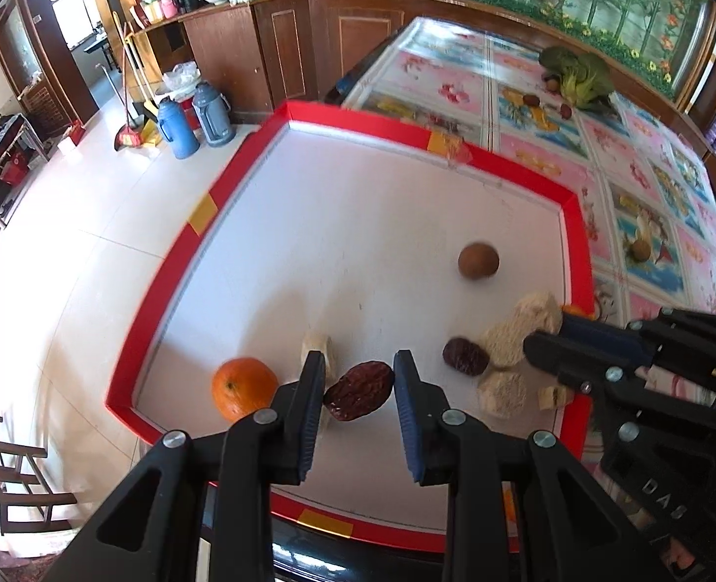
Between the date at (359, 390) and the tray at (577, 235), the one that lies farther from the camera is the tray.
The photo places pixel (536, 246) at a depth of 0.199 metres.
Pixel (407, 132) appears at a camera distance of 0.212 metres.
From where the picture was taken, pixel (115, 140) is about 1.380 metres away.
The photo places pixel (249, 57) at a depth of 1.002 metres.
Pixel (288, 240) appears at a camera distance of 0.187 metres.
